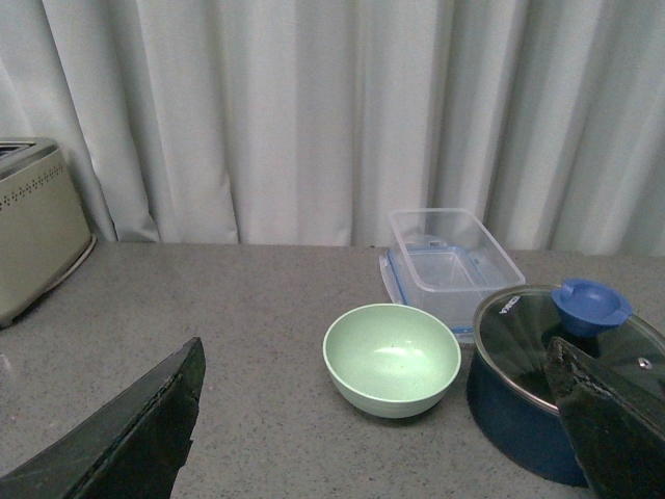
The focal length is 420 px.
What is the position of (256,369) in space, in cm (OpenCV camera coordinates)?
(-8.7, 13.0, 46.8)

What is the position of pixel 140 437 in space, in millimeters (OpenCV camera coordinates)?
(-35, 33, 74)

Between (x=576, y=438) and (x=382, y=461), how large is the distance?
0.316 metres

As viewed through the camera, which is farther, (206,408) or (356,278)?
(356,278)

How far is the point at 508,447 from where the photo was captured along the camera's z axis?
1.206 feet

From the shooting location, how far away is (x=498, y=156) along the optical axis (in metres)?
0.654

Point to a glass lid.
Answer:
(522, 345)

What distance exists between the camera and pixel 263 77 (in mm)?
567

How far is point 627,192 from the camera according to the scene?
630 millimetres

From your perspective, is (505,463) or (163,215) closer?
(505,463)

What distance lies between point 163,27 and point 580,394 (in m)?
0.604

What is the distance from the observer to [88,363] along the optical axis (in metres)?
0.479

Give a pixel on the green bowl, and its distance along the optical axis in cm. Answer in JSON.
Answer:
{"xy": [392, 359], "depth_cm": 46.4}

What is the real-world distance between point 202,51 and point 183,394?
1.875ft

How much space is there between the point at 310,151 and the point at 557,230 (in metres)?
0.445

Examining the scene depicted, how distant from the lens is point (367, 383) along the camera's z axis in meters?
0.437

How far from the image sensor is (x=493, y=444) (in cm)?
38.4

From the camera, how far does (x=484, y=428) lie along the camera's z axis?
39.0 centimetres

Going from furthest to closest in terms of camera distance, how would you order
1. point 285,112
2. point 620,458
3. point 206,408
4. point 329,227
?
point 329,227
point 285,112
point 206,408
point 620,458
